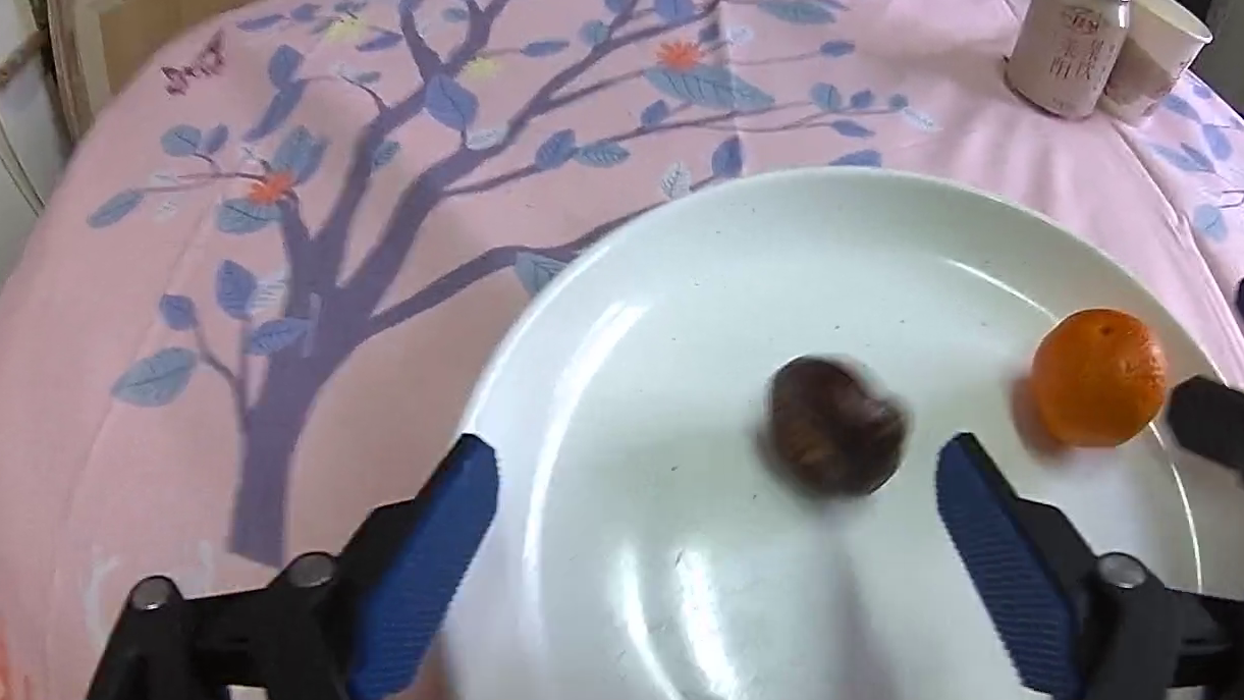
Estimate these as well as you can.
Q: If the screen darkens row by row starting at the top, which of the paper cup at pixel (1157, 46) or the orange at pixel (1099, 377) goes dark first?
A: The paper cup.
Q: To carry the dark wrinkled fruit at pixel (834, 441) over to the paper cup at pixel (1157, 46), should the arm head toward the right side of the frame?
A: Yes.
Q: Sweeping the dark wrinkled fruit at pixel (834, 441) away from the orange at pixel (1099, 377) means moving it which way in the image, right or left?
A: Left.
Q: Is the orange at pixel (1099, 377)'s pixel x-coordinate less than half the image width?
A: No.
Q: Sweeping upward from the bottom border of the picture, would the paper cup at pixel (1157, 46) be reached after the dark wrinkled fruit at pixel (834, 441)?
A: Yes.
